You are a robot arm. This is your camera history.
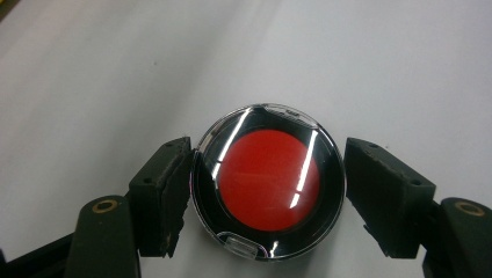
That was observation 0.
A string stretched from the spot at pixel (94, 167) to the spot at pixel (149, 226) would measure 7.4 cm.
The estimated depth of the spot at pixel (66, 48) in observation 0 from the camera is 14.1 cm.
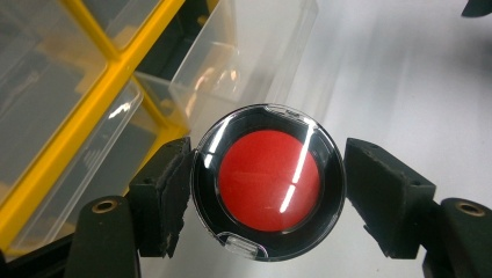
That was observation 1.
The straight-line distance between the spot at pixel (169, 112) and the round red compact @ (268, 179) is 15.9 cm.
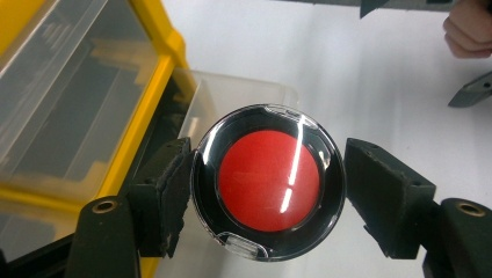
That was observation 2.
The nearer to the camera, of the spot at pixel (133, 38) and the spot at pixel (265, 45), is the spot at pixel (133, 38).
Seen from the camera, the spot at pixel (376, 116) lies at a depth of 28.5 cm.
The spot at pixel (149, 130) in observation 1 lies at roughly 22.8 cm from the camera.
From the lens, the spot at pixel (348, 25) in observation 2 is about 34.0 cm away.
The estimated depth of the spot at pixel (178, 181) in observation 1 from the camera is 7.8 cm.
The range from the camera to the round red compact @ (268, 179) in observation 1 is 8.6 cm.
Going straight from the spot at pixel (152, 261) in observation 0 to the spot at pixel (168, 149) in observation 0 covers 5.7 cm.
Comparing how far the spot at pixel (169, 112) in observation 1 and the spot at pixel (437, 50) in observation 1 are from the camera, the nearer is the spot at pixel (169, 112) in observation 1.
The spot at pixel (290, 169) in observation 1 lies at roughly 8.7 cm from the camera.
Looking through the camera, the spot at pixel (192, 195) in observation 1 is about 8.6 cm away.
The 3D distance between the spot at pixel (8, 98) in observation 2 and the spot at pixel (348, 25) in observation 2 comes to 36.4 cm.
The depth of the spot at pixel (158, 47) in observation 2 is 18.4 cm.
